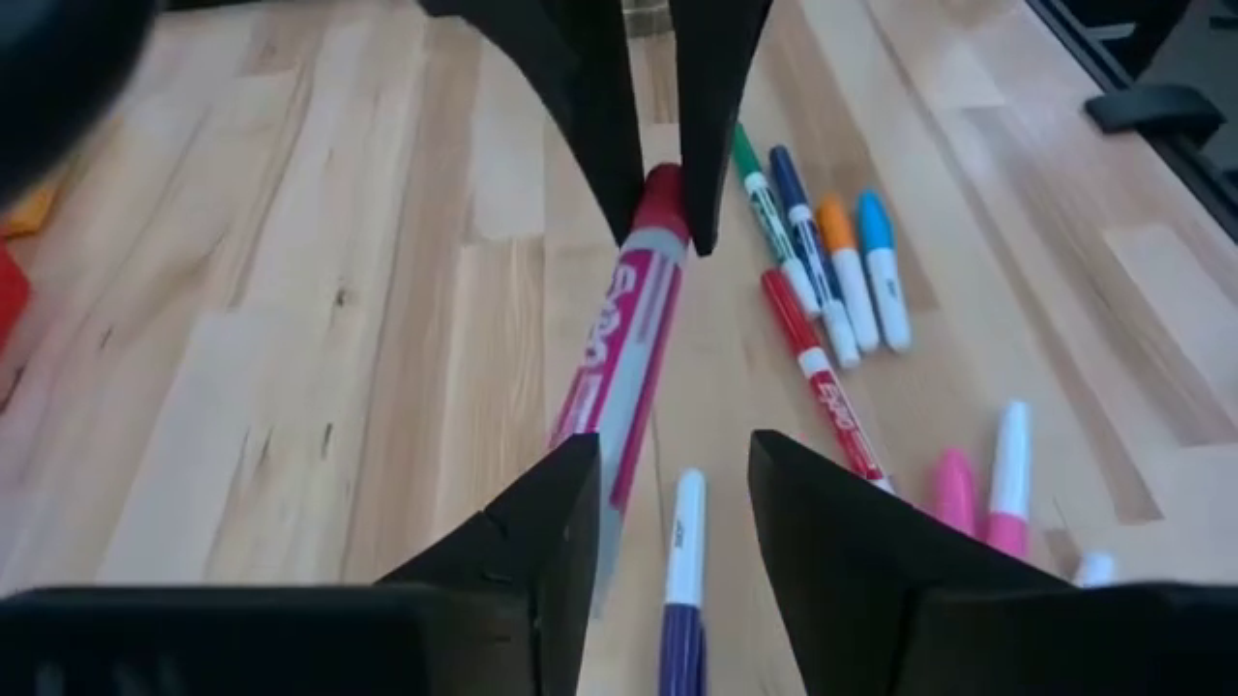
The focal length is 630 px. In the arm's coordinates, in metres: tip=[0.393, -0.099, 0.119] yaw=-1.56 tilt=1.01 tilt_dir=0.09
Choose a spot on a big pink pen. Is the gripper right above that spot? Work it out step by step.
Big pink pen: at (623, 358)
Going straight down, the gripper lands at: (701, 634)
Error right in the picture ≈ -0.010 m
Error up in the picture ≈ 0.026 m
Picture right, in the arm's axes = (cos(yaw), sin(yaw)) = (cos(-1.56), sin(-1.56)) = (0.011, -1.000)
Picture up, in the arm's axes = (-sin(yaw), cos(yaw)) = (1.000, 0.011)
Move = error right · picture right + error up · picture up = -0.010 · (0.011, -1.000) + 0.026 · (1.000, 0.011) = (0.026, 0.010) m
Goal = tip + move = (0.393, -0.099) + (0.026, 0.010) = (0.419, -0.089) m
Length of the move = √(0.026² + 0.010²) = 0.028 m
Lined up (within 0.02 m)? 0.028 ≥ 0.02, so no
